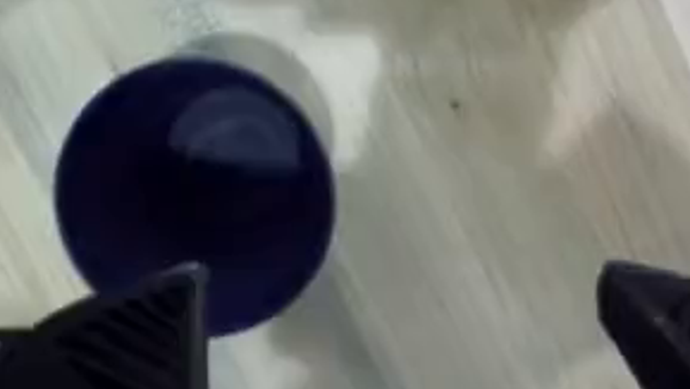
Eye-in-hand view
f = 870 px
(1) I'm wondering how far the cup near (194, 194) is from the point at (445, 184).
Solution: 0.093 meters or so.
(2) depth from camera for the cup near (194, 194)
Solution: I'd estimate 0.323 meters.
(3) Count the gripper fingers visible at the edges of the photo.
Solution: Two gripper fingers are visible.
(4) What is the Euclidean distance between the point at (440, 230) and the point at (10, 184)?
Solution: Approximately 0.167 meters.
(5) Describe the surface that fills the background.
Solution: It is a pale, greyish surface with a streaky, wood-like grain.
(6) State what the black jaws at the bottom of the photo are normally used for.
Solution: Gripping and picking up objects
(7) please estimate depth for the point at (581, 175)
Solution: Depth: 0.331 meters.
